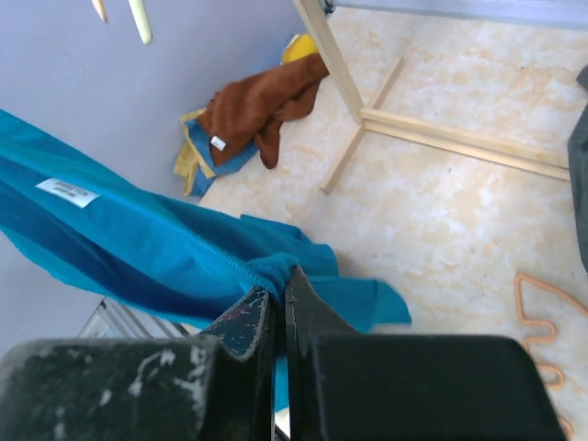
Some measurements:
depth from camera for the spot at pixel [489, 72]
That's 21.6 in.
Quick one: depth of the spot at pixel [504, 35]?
The depth is 22.1 in.
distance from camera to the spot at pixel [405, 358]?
The spot at pixel [405, 358] sits about 1.3 in away.
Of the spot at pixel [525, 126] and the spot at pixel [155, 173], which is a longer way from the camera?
Farther: the spot at pixel [155, 173]
